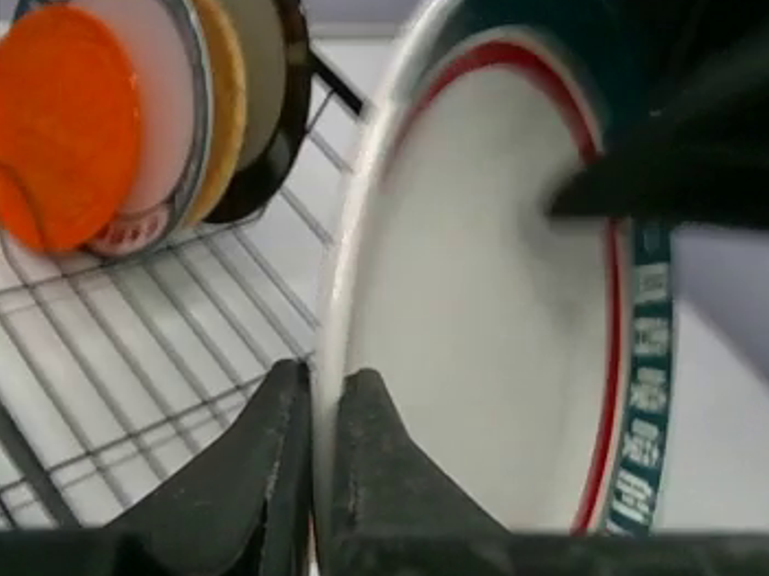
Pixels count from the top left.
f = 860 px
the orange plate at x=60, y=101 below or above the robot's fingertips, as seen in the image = above
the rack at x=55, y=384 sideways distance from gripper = left by 17.0 centimeters
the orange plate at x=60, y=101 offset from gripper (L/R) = left by 17.8 centimeters
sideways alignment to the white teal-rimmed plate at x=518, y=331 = right by 4.5 centimeters
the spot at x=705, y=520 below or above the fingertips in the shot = below
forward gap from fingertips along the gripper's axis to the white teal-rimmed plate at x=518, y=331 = 4.5 centimeters
